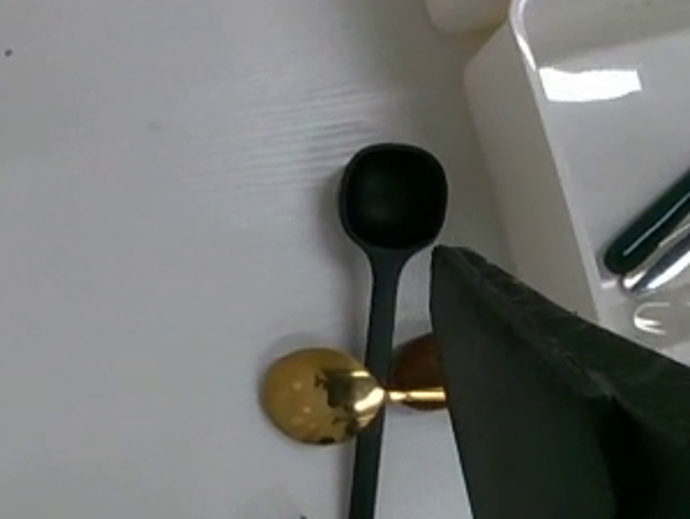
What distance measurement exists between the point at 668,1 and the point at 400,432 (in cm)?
21.4

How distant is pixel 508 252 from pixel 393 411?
8.7 centimetres

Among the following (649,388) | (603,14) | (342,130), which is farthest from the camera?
(342,130)

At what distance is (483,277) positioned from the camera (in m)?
0.127

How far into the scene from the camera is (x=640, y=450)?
0.078 meters

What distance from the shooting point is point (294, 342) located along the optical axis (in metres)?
0.394

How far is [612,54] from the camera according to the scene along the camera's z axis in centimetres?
42.6

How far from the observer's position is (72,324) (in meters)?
0.376

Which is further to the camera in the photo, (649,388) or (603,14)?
(603,14)

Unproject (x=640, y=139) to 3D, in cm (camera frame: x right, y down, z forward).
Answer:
(13.4, -5.6, 42.6)

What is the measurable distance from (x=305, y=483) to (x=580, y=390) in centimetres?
31.5

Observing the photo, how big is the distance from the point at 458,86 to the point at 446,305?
288 mm

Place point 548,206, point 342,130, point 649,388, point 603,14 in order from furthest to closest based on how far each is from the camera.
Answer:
1. point 342,130
2. point 603,14
3. point 548,206
4. point 649,388

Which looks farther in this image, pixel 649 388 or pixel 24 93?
pixel 24 93

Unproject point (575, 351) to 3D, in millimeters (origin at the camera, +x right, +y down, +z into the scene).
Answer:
(24, 10, 101)

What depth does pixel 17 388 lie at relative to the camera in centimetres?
37.0

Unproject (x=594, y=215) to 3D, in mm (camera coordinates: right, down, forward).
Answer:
(110, -21, 419)

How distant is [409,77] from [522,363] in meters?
0.321

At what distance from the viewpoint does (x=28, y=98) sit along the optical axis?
377 mm

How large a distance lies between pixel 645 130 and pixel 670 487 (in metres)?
0.379

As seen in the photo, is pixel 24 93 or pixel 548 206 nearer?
pixel 548 206

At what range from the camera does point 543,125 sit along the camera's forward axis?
12.61 inches

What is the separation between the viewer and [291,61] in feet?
1.318
